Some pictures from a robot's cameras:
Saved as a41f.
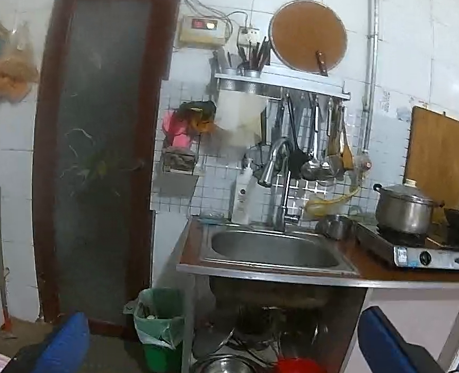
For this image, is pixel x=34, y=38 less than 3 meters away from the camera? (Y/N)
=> Y.
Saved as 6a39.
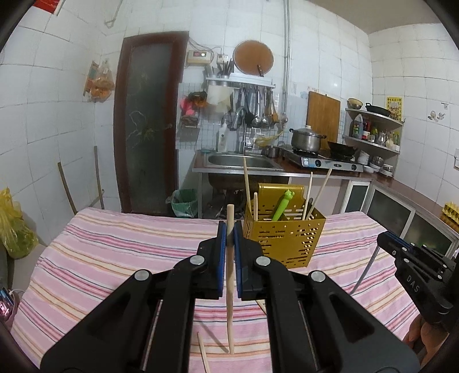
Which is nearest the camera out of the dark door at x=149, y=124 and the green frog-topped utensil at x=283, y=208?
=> The green frog-topped utensil.
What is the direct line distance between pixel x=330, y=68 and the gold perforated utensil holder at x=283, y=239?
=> 1.99 meters.
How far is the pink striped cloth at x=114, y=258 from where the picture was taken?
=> 0.30 meters.
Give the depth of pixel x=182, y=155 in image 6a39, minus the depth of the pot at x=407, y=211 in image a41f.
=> 0.43 meters.
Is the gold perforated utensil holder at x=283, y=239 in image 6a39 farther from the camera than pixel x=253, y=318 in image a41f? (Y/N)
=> N.
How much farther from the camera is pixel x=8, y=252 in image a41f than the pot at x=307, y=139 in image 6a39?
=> 0.27 meters.
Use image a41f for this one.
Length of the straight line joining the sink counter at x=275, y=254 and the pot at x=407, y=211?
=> 0.54 meters.
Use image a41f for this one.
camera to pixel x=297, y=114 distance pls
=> 1.39 meters.
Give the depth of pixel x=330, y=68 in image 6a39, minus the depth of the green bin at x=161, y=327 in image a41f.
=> 0.27 meters.
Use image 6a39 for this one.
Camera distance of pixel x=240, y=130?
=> 1.47 meters.
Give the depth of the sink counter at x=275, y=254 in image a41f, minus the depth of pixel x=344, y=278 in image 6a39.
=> 0.82 meters.
